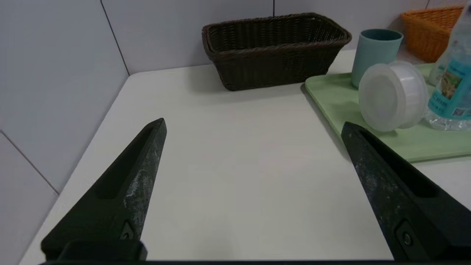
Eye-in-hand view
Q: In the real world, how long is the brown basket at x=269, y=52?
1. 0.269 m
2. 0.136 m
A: 1
